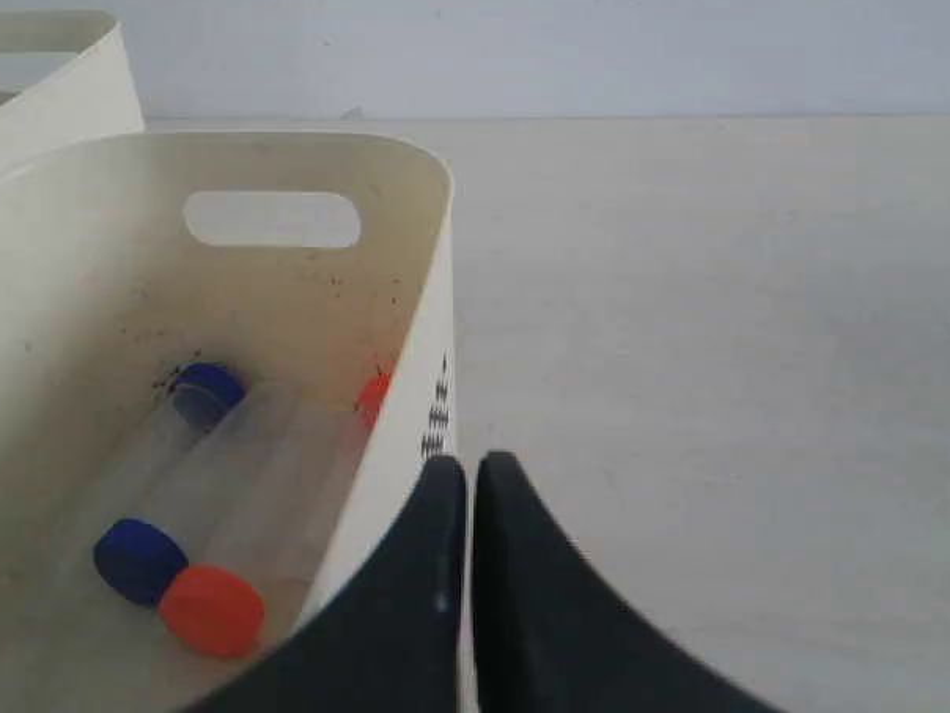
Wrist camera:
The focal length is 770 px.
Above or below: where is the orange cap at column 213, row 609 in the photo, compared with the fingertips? Below
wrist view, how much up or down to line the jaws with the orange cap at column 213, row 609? Down: 12.0 cm
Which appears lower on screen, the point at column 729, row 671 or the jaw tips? The point at column 729, row 671
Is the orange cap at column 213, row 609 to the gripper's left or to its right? Left
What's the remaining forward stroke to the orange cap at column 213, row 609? 11.4 cm
